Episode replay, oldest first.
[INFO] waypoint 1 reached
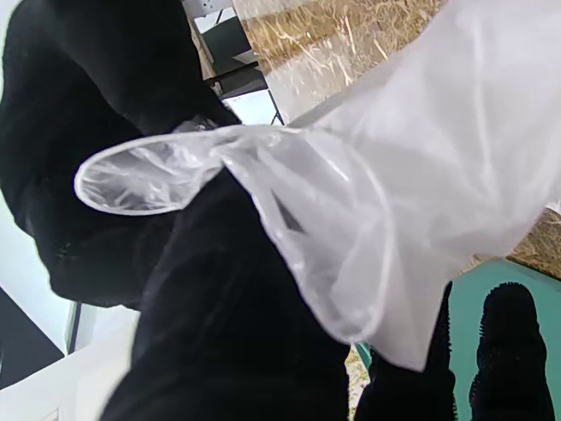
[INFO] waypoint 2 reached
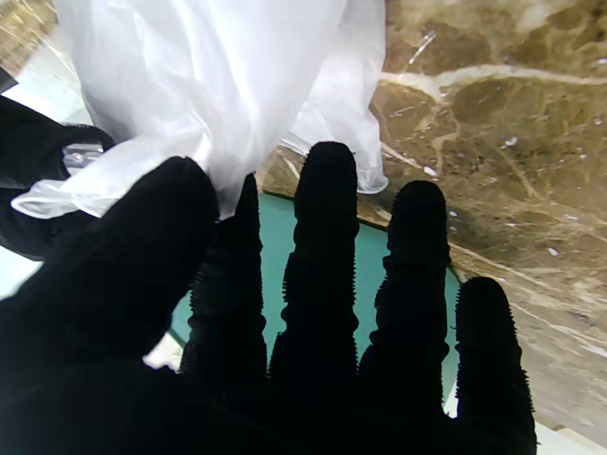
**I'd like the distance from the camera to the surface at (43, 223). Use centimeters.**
The surface at (43, 223) sits about 15.1cm away.

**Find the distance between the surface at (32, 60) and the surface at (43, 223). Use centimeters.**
I'd say 42.4cm.

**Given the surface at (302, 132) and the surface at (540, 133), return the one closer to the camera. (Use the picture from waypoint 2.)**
The surface at (540, 133) is the nearer one.

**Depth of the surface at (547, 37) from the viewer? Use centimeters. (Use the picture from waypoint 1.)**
About 9.4cm.

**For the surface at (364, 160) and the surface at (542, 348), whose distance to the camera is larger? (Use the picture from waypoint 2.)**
The surface at (542, 348) is deeper.

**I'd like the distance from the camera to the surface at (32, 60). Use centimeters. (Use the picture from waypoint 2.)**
I'd say 43.3cm.

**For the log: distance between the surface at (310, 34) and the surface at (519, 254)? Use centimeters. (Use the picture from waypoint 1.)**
The distance is about 34.2cm.

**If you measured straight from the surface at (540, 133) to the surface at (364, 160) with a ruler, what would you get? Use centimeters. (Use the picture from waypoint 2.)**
approx 8.2cm

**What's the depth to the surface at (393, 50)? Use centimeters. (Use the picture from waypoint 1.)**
37.9cm.

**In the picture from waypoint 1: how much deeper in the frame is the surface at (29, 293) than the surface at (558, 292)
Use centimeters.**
It's 282.7cm farther away.

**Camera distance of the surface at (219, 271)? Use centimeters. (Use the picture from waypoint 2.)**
About 11.3cm.

